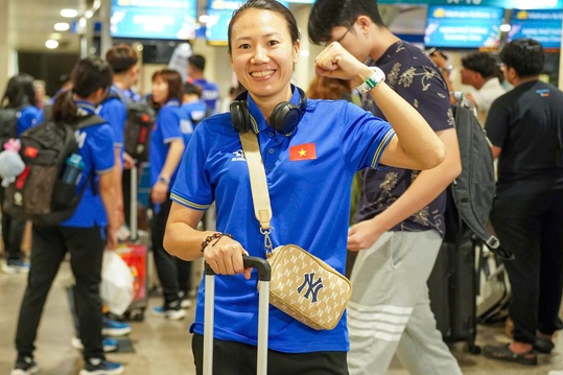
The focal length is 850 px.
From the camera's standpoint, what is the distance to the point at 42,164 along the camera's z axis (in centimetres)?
443

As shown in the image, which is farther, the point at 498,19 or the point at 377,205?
the point at 498,19

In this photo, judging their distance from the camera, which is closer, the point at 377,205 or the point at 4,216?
the point at 377,205

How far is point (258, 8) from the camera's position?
2074 millimetres

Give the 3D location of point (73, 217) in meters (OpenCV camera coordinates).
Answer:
(-1.10, 0.16, 4.50)

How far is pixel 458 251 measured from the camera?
416 cm

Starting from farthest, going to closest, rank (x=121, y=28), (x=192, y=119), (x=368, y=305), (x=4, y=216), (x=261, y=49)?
(x=121, y=28) → (x=4, y=216) → (x=192, y=119) → (x=368, y=305) → (x=261, y=49)

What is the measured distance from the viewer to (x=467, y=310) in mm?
4917

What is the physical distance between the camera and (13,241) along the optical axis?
8146mm

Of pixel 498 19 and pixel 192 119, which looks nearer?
pixel 192 119

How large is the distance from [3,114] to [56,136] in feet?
13.1

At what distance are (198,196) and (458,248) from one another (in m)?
2.02

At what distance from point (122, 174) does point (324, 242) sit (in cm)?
484

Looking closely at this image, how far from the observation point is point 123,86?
6064mm

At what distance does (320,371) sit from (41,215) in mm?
2717

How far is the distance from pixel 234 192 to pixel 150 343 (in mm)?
3638

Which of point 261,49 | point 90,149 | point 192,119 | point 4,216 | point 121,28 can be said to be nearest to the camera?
point 261,49

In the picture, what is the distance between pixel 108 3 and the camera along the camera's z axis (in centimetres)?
1148

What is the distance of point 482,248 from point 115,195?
8.10 ft

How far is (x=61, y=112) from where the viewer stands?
14.9 feet

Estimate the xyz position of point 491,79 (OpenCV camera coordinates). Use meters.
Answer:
(1.61, -0.83, 6.55)

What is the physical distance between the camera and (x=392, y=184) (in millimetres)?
2973

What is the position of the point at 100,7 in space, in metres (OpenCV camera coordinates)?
(-2.56, -2.55, 12.14)
